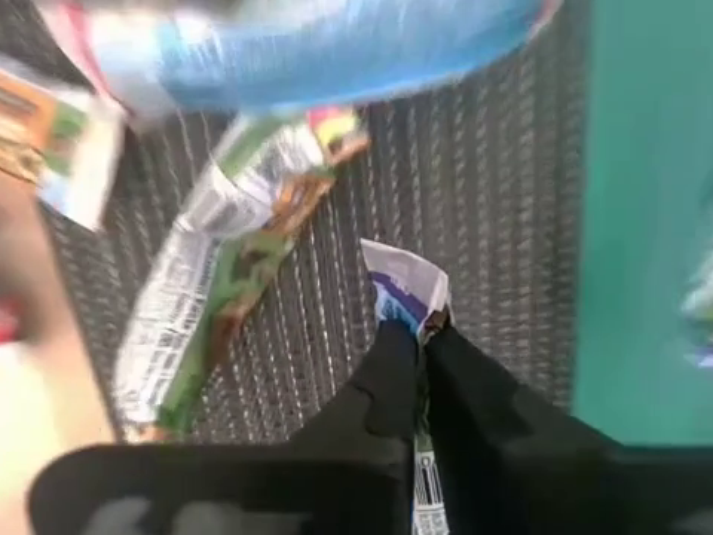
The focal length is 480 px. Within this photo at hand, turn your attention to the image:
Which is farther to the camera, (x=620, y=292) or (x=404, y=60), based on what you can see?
(x=620, y=292)

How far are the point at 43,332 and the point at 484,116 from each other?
171 mm

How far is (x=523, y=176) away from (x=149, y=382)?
0.452 ft

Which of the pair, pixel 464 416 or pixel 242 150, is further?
pixel 242 150

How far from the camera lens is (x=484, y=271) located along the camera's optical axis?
169 millimetres

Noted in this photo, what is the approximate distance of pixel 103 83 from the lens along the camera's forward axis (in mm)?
133

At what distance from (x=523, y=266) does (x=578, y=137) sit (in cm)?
4.6

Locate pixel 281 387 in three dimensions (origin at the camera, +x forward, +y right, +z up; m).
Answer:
(0.183, -0.028, -0.046)

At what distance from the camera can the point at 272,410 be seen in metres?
0.187

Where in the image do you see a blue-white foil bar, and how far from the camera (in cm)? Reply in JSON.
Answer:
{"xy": [404, 283], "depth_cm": 10.6}

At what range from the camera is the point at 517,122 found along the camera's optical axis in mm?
152

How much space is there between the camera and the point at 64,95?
139 millimetres

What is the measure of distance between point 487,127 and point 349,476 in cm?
14.0

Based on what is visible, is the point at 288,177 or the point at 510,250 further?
the point at 510,250

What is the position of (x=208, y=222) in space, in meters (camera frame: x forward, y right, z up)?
(0.138, -0.042, 0.013)

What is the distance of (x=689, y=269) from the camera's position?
17.0 centimetres

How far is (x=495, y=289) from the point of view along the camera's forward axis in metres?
0.171

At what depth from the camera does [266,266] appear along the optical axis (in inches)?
6.39

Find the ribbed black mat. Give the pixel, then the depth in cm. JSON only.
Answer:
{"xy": [483, 193], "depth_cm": 16.0}
